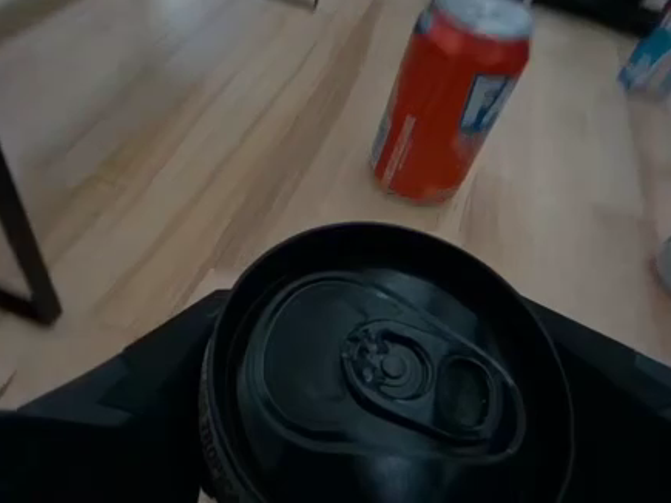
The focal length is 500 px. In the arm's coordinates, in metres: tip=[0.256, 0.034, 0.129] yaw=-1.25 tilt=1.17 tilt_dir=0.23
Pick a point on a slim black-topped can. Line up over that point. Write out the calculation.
Slim black-topped can: at (386, 372)
Going straight down, the gripper lands at: (362, 317)
Offset right in the image ≈ -0.003 m
Offset up in the image ≈ -0.025 m
Image right, in the arm's axes = (cos(yaw), sin(yaw)) = (cos(-1.25), sin(-1.25)) = (0.315, -0.949)
Image up, in the arm's axes = (-sin(yaw), cos(yaw)) = (0.949, 0.315)
Move = offset right × image right + offset up × image up = -0.003 × (0.315, -0.949) + (-0.025) × (0.949, 0.315) = (-0.025, -0.005) m
Target = tip + move = (0.256, 0.034) + (-0.025, -0.005) = (0.231, 0.029) m
Length of the move = √((-0.025)² + (-0.005)²) = 0.025 m
Lined up before the move (within 0.02 m)? 0.025 ≥ 0.02, so no
